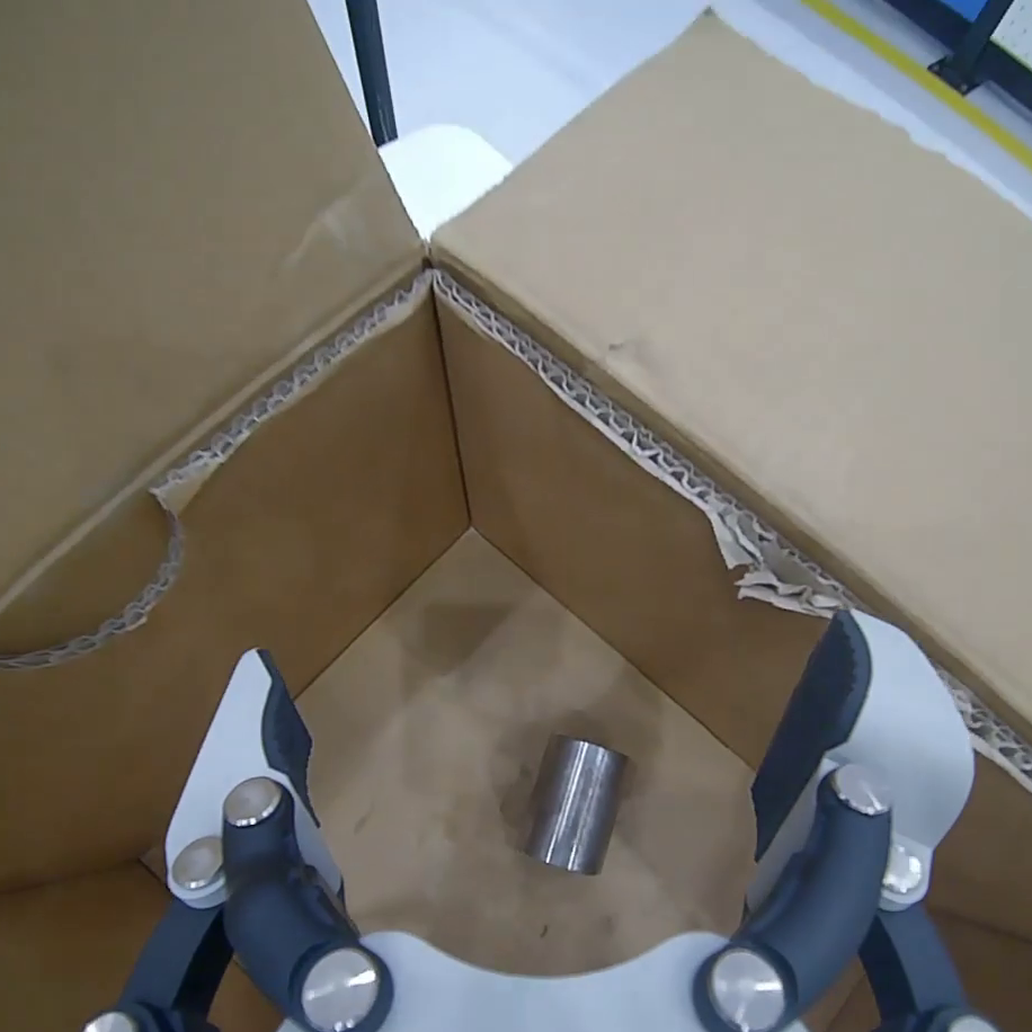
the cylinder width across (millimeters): 35
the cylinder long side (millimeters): 50
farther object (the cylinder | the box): cylinder
